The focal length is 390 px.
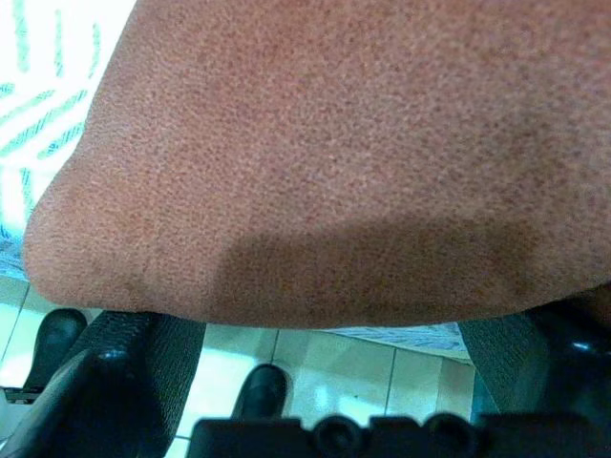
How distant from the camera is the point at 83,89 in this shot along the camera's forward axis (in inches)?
5.33

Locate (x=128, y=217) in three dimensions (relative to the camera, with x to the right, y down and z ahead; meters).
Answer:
(-0.027, -0.002, 0.059)

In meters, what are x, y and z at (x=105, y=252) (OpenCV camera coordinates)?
(-0.031, 0.004, 0.061)

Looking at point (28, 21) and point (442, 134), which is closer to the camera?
point (442, 134)

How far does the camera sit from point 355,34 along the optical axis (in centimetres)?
5.1

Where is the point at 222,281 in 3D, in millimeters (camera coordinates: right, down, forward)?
(-13, 8, 59)

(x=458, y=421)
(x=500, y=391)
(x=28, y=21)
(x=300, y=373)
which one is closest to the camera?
(x=458, y=421)

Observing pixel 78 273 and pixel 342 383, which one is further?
pixel 342 383

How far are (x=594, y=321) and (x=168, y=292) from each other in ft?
0.224

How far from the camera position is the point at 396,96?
5.0 cm

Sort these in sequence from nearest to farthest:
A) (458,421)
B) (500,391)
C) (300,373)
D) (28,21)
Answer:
(458,421)
(500,391)
(28,21)
(300,373)

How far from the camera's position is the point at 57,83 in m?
0.135

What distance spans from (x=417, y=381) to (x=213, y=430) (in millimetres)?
621

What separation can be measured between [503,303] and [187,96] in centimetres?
5.7

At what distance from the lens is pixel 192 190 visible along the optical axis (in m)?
0.057

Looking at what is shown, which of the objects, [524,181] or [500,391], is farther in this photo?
[500,391]

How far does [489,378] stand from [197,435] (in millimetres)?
61

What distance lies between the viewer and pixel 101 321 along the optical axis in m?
0.068

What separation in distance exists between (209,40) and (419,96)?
0.031 metres

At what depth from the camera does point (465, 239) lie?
54mm

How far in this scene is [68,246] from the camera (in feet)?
0.205

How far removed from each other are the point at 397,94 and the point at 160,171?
35mm

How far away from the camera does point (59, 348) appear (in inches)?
21.98
